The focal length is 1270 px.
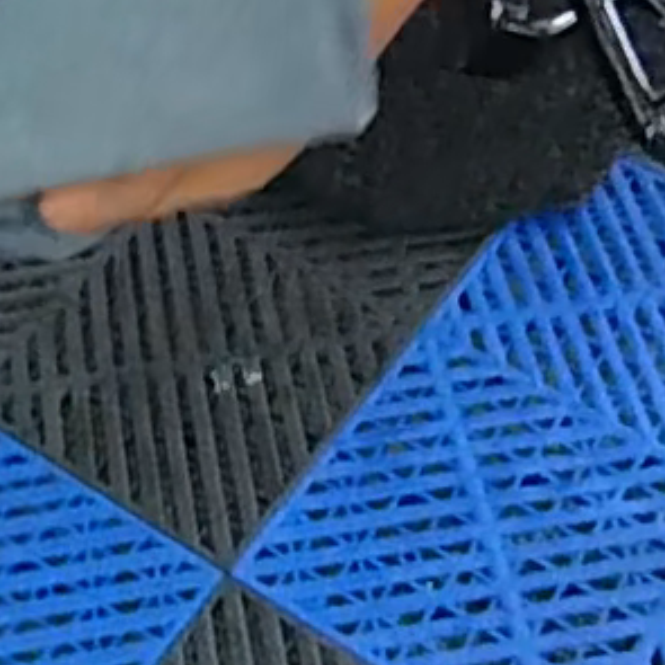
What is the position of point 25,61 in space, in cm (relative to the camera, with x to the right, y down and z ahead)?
(-9.0, -7.9, 36.7)

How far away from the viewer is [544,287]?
786mm

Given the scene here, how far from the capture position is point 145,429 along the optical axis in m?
0.72

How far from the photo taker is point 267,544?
2.215 feet

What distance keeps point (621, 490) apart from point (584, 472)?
0.02 metres

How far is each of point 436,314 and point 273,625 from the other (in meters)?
0.22

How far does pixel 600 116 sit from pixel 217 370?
31.4 centimetres

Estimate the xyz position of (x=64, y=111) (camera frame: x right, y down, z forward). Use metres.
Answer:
(-0.079, -0.065, 0.369)

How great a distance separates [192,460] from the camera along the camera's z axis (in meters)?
0.71

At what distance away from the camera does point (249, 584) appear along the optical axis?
26.08 inches

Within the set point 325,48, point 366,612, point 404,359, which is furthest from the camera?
point 404,359

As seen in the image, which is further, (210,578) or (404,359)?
(404,359)

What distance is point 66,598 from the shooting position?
2.167 ft

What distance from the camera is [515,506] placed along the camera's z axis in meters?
0.69

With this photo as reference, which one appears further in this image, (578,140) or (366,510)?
(578,140)

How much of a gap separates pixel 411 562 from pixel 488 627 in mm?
52

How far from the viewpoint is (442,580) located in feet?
2.19

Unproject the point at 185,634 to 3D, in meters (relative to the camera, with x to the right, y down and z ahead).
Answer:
(-0.075, 0.154, 0.646)

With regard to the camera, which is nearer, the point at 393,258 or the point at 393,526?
the point at 393,526

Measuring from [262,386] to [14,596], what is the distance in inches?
7.17

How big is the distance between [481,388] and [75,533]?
0.802 feet

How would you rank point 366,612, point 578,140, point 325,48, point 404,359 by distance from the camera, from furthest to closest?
point 578,140
point 404,359
point 366,612
point 325,48

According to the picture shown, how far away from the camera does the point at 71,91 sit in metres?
0.37
